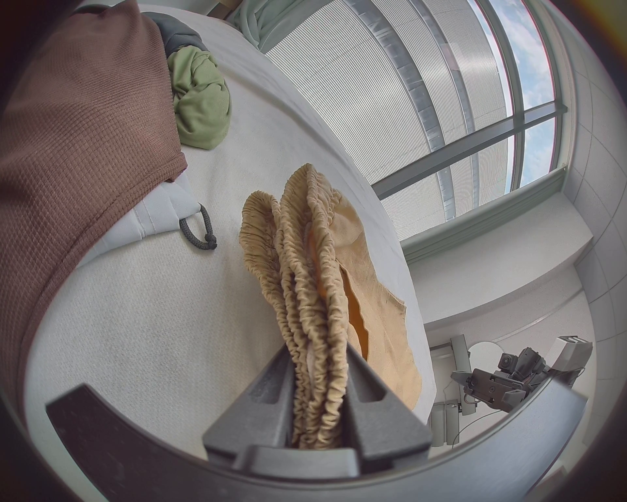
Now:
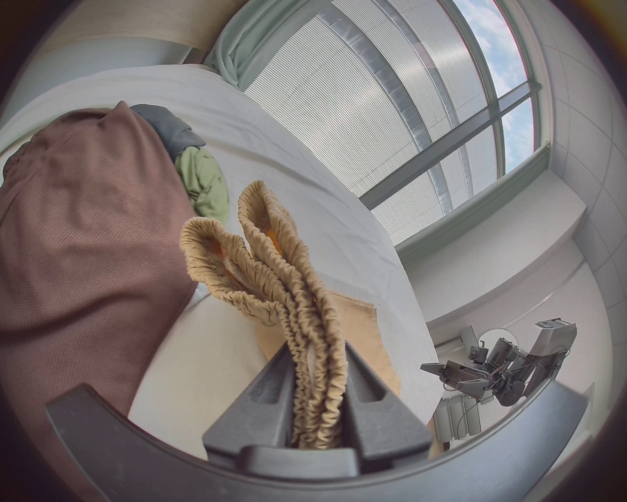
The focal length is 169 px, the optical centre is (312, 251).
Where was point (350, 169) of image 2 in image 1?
[365, 154]
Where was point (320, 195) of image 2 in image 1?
[337, 165]
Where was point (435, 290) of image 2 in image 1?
[432, 293]
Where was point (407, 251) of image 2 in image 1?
[410, 249]
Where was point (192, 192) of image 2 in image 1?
[179, 88]
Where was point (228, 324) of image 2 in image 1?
[184, 298]
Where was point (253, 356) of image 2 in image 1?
[227, 365]
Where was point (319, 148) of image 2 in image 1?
[336, 125]
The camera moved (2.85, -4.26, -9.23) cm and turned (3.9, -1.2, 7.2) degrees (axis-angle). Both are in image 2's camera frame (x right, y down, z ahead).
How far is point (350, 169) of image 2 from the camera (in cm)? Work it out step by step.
In image 1: (365, 154)
Lens distortion: too large to triangulate
Depth by eye ≈ 127.2 cm
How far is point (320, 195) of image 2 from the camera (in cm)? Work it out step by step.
In image 1: (337, 165)
Lens distortion: too large to triangulate
Depth by eye ≈ 61.1 cm
